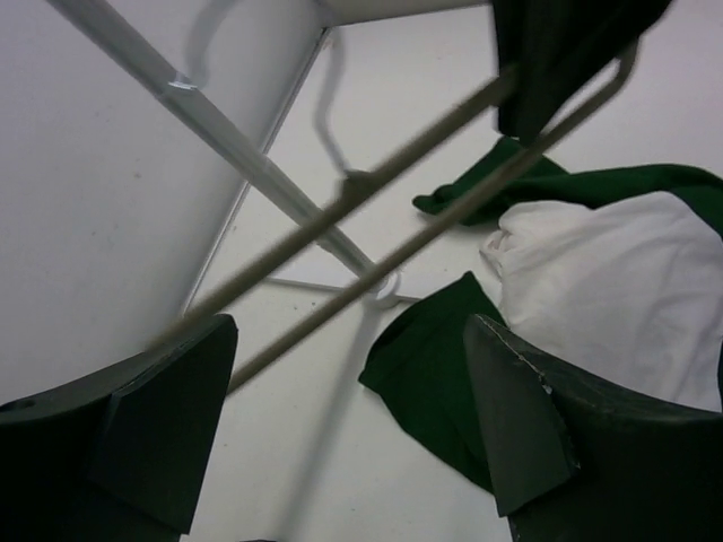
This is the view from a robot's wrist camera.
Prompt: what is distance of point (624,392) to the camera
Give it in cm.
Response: approximately 8.3 cm

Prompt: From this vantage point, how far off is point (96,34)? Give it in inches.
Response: approximately 8.4 in

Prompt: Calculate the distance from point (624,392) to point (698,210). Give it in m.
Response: approximately 0.375 m

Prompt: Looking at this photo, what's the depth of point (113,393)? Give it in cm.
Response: approximately 8.2 cm

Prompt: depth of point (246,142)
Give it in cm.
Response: approximately 30.0 cm

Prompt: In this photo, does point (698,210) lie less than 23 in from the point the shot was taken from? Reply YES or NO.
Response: YES

